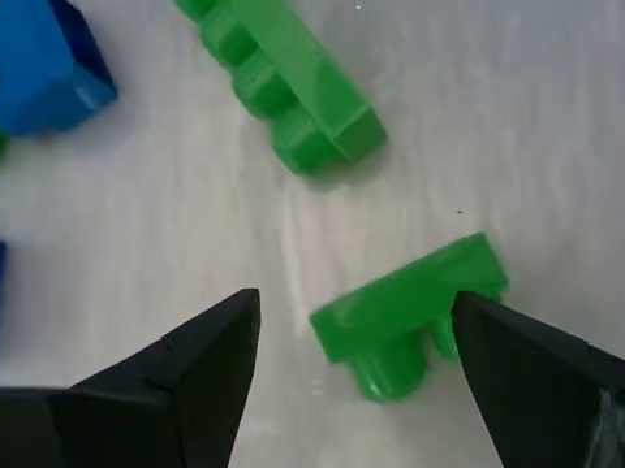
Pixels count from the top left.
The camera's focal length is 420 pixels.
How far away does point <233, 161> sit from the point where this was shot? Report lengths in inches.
7.8

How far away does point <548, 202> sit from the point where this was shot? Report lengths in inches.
6.4

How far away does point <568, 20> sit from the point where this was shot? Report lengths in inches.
6.8

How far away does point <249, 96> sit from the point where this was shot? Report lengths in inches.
6.8

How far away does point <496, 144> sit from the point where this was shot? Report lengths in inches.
6.8

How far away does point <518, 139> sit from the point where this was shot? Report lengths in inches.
6.7

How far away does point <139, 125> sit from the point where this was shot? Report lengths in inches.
8.4

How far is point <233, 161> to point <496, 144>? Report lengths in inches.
4.5

